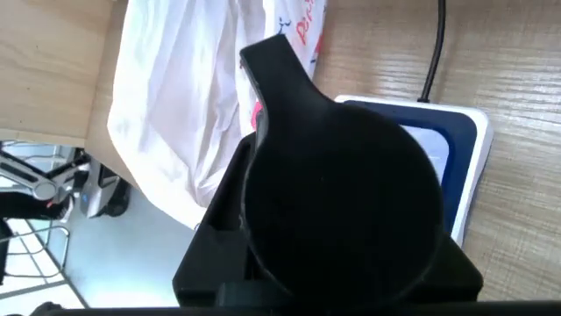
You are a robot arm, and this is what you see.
which is nearer, the surface at (56, 118) or the surface at (322, 32)
Answer:
surface at (322, 32)
which is nearer, the surface at (486, 137) or the surface at (127, 300)
Answer:
surface at (486, 137)
which is nearer, the surface at (210, 112) or the surface at (53, 118)
Answer:
surface at (210, 112)
Estimate the distance between the camera and the surface at (78, 23). I need it in cm. Leave out the unit.
Answer:
56.8
Taking depth into account, what's the distance between the surface at (210, 112) and the surface at (127, 300)? I need it in cm. Leave out the unit.
Answer:
189.5
